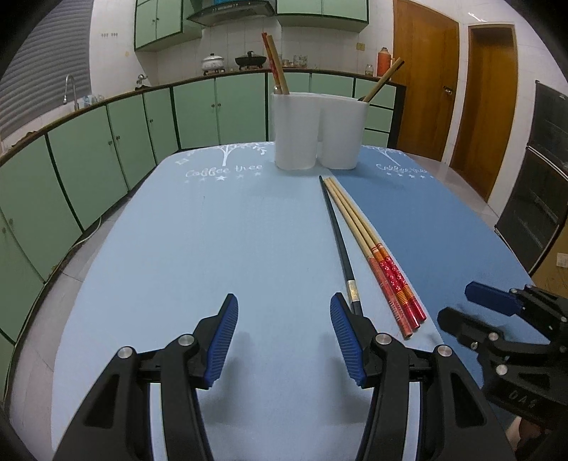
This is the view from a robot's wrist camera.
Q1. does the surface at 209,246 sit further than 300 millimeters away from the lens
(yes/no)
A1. no

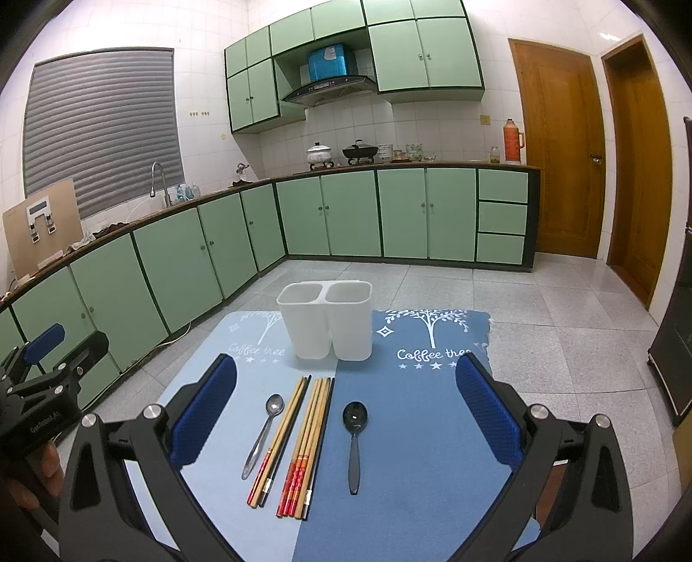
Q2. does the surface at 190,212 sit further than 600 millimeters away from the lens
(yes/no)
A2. yes

